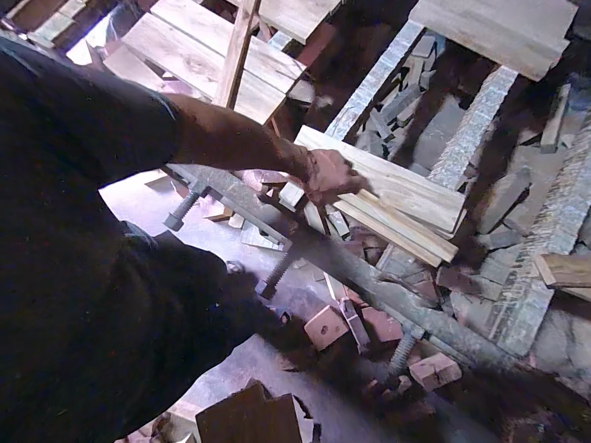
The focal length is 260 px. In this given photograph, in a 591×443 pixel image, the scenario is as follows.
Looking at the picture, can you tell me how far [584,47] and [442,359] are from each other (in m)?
1.28

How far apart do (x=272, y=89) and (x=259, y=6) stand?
300 mm

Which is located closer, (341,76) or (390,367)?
(390,367)

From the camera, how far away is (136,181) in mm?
1415

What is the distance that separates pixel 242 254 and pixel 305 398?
0.74m

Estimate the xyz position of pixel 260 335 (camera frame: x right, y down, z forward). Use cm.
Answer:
(-16.6, 53.4, 123.8)

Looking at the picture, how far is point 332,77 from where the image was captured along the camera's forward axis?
1314mm

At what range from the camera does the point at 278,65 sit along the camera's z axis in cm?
76.4

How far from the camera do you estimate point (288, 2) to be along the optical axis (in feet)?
2.74

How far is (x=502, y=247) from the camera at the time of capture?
1.16 m

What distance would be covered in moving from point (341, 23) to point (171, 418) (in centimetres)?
190.6

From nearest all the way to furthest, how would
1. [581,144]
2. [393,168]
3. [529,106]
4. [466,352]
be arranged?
1. [466,352]
2. [393,168]
3. [581,144]
4. [529,106]

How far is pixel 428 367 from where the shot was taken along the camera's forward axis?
1.11m

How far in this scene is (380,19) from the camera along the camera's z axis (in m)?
1.15

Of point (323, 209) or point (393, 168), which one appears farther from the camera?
point (323, 209)

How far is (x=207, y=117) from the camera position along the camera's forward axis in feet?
1.12

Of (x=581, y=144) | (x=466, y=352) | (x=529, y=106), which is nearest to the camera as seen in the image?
(x=466, y=352)

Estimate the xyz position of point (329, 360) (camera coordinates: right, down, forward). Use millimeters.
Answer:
(155, 638, 1210)

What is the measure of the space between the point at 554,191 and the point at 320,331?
3.193ft

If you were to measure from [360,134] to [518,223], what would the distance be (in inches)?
30.88

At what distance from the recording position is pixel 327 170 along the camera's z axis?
1.629 feet

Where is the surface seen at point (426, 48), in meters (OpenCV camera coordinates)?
(0.587, -0.780, 1.185)

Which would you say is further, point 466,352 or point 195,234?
point 195,234
